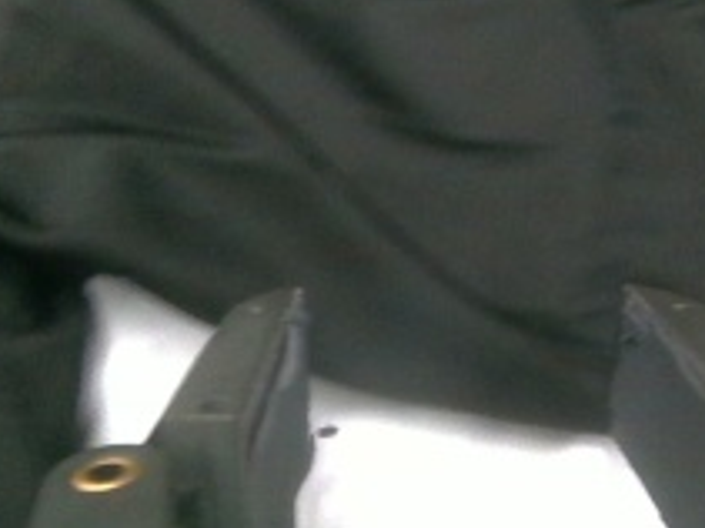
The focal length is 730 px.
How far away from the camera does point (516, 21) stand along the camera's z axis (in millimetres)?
173

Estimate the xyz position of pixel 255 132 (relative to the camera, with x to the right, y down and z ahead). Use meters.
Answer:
(-0.018, -0.024, 0.136)

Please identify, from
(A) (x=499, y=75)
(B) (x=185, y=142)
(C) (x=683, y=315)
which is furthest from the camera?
(A) (x=499, y=75)

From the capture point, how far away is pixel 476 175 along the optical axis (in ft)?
0.460

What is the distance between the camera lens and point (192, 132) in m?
0.137

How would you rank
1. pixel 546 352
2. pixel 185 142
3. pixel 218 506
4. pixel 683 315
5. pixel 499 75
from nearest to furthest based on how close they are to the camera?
pixel 218 506
pixel 683 315
pixel 546 352
pixel 185 142
pixel 499 75

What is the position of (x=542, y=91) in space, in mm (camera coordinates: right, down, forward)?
(42, -38, 161)

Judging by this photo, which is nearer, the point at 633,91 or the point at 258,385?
the point at 258,385

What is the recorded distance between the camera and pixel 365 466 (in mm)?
106

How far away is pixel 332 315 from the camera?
112 millimetres

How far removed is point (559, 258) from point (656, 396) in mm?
47

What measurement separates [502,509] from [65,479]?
0.072 meters

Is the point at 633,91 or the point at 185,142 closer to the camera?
the point at 185,142

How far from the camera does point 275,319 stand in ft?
0.290

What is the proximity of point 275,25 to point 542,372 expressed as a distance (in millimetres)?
102

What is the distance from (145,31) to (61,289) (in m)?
0.063

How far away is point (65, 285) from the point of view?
0.118m

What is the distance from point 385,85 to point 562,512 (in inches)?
3.73

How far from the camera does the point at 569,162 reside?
0.480ft

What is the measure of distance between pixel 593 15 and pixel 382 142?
0.074m

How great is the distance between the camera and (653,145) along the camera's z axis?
15.4cm

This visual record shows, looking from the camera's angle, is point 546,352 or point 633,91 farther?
point 633,91

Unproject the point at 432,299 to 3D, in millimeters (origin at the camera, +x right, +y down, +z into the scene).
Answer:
(13, 6, 114)
